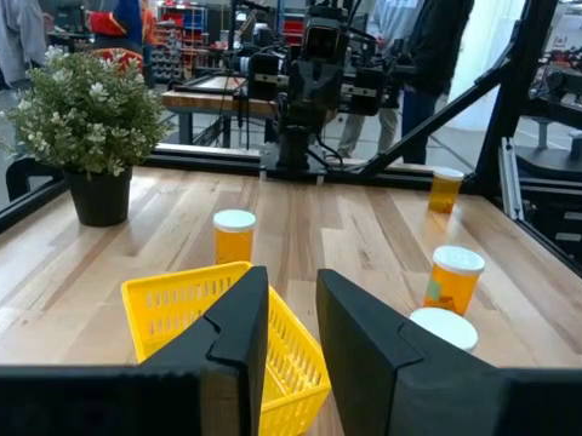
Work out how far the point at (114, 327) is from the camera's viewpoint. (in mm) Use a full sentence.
From the look of it, the point at (114, 327) is 331 millimeters from the camera.

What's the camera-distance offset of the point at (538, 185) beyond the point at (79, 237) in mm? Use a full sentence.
From the viewpoint, the point at (538, 185) is farther than the point at (79, 237) by approximately 299 millimeters.

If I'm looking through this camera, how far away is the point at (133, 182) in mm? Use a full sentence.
The point at (133, 182) appears at a camera distance of 650 millimeters.

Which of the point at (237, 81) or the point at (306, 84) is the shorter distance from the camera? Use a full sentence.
Comparing the point at (237, 81) with the point at (306, 84), the nearer to the camera is the point at (306, 84).

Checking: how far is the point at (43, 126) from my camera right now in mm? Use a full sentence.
The distance between the camera and the point at (43, 126) comes out to 398 millimeters.

